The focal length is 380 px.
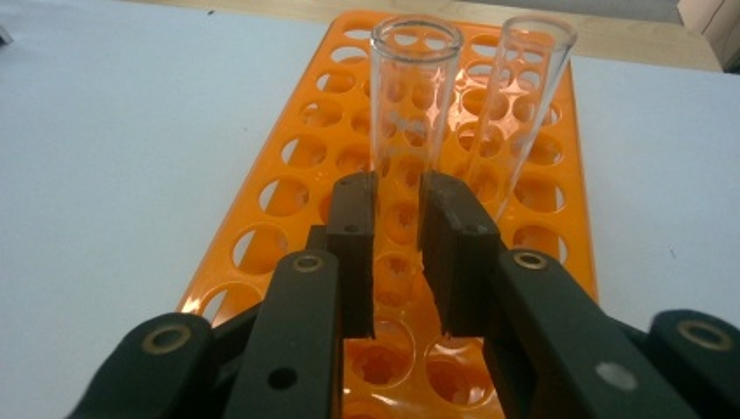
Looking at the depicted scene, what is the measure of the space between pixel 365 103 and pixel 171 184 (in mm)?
115

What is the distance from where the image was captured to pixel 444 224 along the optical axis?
79mm

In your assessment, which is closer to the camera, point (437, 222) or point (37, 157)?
point (437, 222)

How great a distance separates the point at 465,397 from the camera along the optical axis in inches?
4.07

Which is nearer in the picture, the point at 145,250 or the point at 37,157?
the point at 145,250

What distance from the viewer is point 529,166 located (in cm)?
14.5

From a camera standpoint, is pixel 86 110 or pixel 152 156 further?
pixel 86 110

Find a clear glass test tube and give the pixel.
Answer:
(416,89)

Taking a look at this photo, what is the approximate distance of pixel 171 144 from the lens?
22.0 cm

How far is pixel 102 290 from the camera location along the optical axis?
168mm

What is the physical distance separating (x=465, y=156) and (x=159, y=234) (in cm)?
14.8

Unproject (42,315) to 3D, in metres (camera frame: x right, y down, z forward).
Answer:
(-0.140, 0.046, 0.162)

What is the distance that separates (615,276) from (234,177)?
0.194m

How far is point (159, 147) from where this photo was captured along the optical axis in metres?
0.218

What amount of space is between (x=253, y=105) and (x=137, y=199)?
88 millimetres

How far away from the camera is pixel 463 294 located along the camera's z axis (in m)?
0.077

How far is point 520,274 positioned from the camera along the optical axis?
0.069 m

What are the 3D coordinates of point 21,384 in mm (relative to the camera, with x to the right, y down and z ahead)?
(-134, 68, 146)
